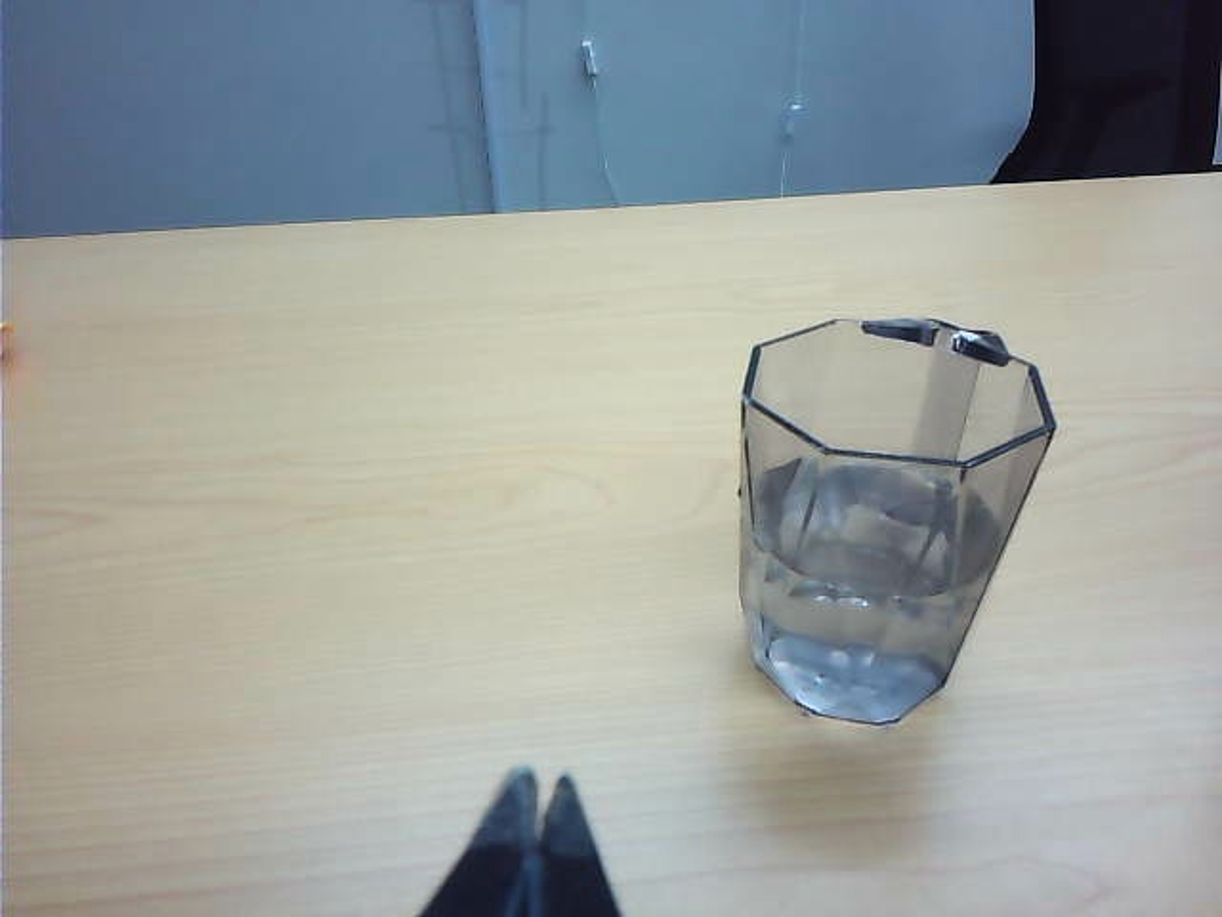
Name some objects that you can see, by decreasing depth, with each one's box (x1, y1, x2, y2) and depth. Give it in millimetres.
1. black chair: [993, 0, 1222, 183]; 1332 mm
2. clear glass cup: [741, 319, 1056, 724]; 204 mm

